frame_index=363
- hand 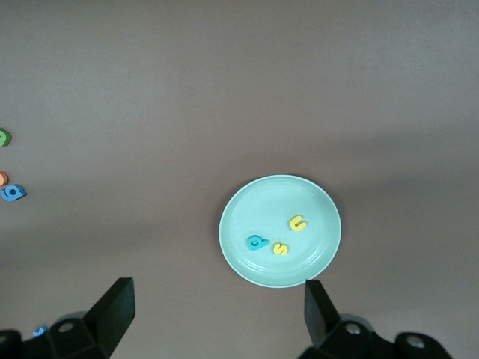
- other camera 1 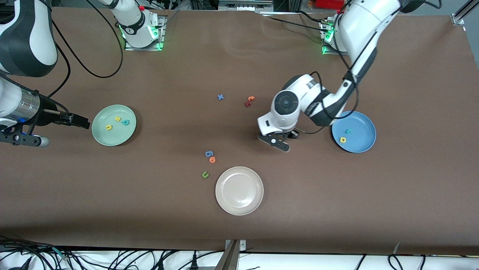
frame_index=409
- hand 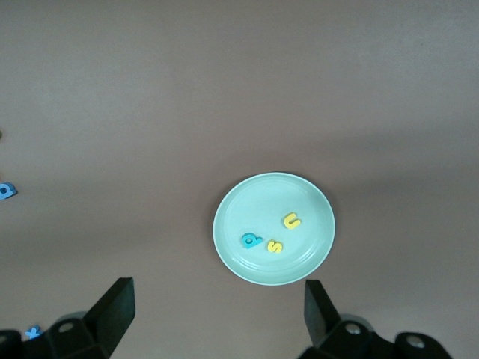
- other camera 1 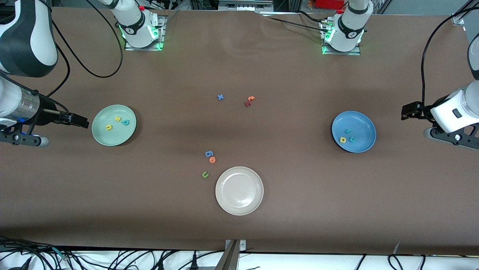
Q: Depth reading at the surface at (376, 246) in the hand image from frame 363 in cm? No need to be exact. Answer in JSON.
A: {"result_cm": 50}
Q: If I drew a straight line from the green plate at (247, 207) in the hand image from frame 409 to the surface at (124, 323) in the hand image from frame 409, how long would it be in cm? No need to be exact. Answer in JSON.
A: {"result_cm": 35}
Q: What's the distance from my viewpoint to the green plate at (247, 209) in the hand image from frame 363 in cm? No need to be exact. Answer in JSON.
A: {"result_cm": 48}
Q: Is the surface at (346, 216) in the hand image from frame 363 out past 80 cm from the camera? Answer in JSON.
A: {"result": false}
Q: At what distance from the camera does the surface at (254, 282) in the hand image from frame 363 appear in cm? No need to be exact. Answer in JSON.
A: {"result_cm": 49}
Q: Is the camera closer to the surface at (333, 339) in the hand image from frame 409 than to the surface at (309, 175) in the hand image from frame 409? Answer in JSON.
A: {"result": true}
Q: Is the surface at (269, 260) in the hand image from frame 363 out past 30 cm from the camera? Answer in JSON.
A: {"result": true}
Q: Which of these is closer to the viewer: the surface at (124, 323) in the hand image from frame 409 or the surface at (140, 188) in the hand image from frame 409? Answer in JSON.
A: {"result": "surface at (124, 323) in the hand image from frame 409"}
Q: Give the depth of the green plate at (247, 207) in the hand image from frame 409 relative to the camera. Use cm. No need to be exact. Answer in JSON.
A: {"result_cm": 48}
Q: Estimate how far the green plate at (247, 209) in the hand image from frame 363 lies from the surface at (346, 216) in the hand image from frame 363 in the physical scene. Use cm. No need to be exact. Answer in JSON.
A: {"result_cm": 17}
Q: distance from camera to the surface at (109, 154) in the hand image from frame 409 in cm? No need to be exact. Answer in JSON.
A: {"result_cm": 46}
